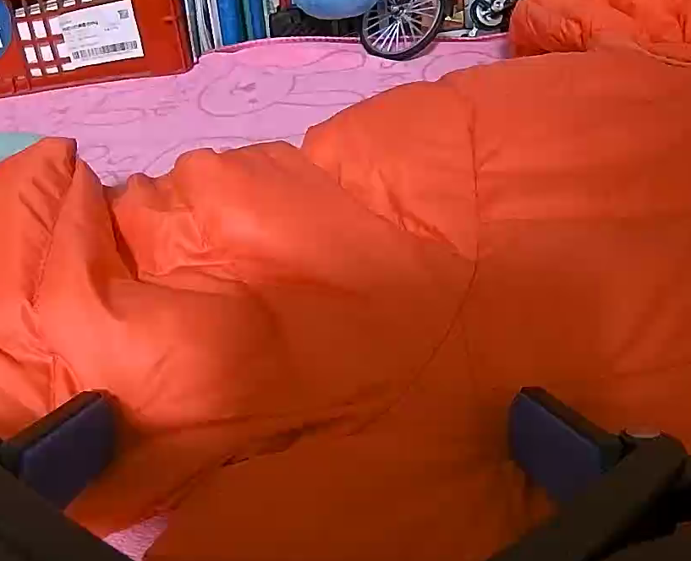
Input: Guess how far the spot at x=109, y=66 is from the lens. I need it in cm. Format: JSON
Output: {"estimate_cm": 39.8}
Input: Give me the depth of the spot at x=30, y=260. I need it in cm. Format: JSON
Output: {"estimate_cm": 16.6}
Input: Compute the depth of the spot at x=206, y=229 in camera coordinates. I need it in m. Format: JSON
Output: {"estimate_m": 0.181}
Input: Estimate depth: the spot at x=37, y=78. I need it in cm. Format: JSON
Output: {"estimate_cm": 40.8}
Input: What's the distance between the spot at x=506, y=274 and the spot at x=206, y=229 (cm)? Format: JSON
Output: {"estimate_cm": 8.6}
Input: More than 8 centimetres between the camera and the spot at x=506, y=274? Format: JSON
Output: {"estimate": true}
